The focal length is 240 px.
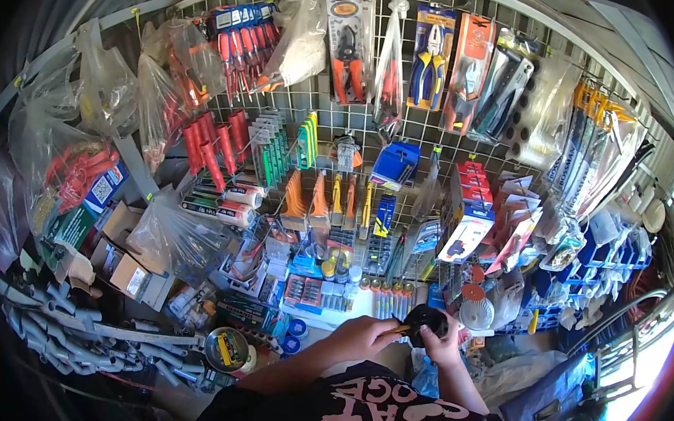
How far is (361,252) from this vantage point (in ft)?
3.845

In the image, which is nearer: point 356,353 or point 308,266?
point 356,353

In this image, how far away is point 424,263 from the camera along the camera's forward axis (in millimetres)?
1145

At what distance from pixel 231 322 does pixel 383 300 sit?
847 millimetres

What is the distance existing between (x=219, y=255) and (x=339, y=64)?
78.0 cm

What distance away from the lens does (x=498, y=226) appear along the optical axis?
0.570 m

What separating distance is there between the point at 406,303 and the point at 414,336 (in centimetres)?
93.7

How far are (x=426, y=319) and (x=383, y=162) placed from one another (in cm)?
42.2

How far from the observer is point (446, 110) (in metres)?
0.483

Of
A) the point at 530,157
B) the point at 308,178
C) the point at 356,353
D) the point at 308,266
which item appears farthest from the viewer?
the point at 308,266

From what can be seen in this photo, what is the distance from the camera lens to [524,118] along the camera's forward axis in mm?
388

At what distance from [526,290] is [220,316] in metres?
1.684

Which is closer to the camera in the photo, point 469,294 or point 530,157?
point 530,157

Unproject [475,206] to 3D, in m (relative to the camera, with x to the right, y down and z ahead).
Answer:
(0.324, -0.006, 0.482)

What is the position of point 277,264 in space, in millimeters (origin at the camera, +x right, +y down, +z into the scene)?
(-333, 304, 1264)

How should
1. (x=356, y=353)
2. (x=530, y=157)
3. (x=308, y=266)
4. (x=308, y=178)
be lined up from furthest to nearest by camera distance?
(x=308, y=266) → (x=308, y=178) → (x=530, y=157) → (x=356, y=353)

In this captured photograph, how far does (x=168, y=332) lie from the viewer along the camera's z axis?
81.9 cm

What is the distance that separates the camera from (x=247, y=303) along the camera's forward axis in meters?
1.074

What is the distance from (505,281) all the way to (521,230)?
0.531 metres

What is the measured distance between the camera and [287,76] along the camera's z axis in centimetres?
36.9

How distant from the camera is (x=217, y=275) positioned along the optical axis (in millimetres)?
1087

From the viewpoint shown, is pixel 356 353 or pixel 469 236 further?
pixel 469 236

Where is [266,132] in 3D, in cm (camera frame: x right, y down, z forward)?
(-18.0, -19.7, 55.8)
